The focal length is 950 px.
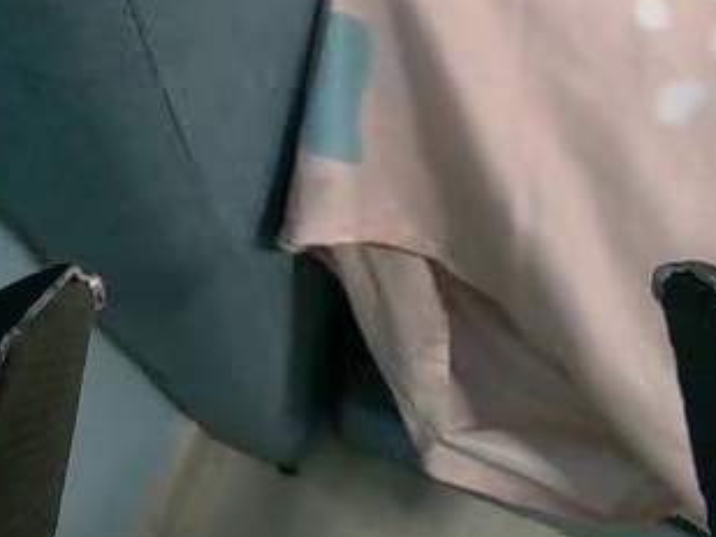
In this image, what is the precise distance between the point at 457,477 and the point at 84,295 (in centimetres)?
31.6

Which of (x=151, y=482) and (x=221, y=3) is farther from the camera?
(x=151, y=482)

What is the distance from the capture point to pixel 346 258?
1.130ft

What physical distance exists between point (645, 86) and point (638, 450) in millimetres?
115

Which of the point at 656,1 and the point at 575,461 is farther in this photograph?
the point at 575,461

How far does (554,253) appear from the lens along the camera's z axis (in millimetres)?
291

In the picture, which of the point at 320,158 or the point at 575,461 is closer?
the point at 320,158

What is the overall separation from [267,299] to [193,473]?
0.42 metres

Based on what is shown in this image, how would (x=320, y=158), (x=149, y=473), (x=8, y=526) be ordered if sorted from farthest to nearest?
(x=149, y=473) → (x=320, y=158) → (x=8, y=526)

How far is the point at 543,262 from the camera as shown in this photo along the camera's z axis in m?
0.29

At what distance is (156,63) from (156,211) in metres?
0.07

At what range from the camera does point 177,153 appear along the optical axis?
0.24 metres

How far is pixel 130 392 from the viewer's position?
580 millimetres

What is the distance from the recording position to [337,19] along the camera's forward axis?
26.8 centimetres

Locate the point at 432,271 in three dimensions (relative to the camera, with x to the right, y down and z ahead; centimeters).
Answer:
(2.6, 0.1, 33.7)

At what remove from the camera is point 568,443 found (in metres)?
0.38

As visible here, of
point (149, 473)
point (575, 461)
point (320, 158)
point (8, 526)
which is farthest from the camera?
point (149, 473)

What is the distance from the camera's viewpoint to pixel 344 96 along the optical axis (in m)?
0.28

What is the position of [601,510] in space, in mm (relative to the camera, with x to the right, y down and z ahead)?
(97, 96, 392)

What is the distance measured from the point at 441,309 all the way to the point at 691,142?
4.26 inches

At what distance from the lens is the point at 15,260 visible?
0.36 m

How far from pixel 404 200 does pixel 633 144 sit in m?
0.07

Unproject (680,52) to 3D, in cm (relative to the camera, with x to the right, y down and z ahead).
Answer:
(9.7, -6.5, 28.5)
